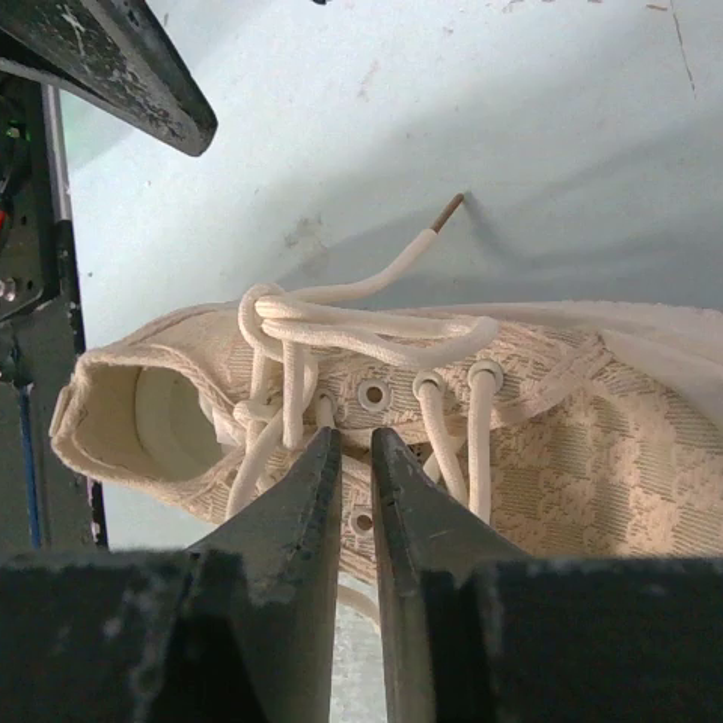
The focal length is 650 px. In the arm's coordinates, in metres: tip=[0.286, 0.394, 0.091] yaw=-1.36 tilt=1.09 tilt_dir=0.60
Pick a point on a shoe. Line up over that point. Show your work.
Shoe: pixel (631, 428)
Going straight down, the gripper lands at: (353, 440)
Offset right in the image ≈ 0.050 m
Offset up in the image ≈ 0.001 m
Image right, in the arm's axes = (cos(yaw), sin(yaw)) = (cos(-1.36), sin(-1.36)) = (0.209, -0.978)
Image up, in the arm's axes = (-sin(yaw), cos(yaw)) = (0.978, 0.209)
Move = offset right × image right + offset up × image up = 0.050 × (0.209, -0.978) + 0.001 × (0.978, 0.209) = (0.011, -0.049) m
Goal = tip + move = (0.286, 0.394) + (0.011, -0.049) = (0.297, 0.345) m
Distance to move = √(0.011² + (-0.049)²) = 0.050 m
Lined up already (within 0.02 m)? 0.050 ≥ 0.02, so no
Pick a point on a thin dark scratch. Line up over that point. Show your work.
Thin dark scratch: pixel (695, 89)
Going straight down, the gripper lands at: (353, 440)
Offset right in the image ≈ 0.064 m
Offset up in the image ≈ 0.097 m
Image right, in the arm's axes = (cos(yaw), sin(yaw)) = (cos(-1.36), sin(-1.36)) = (0.209, -0.978)
Image up, in the arm's axes = (-sin(yaw), cos(yaw)) = (0.978, 0.209)
Move = offset right × image right + offset up × image up = 0.064 × (0.209, -0.978) + 0.097 × (0.978, 0.209) = (0.108, -0.042) m
Goal = tip + move = (0.286, 0.394) + (0.108, -0.042) = (0.394, 0.352) m
Distance to move = √(0.108² + (-0.042)²) = 0.116 m
Lined up already (within 0.02 m)? 0.116 ≥ 0.02, so no
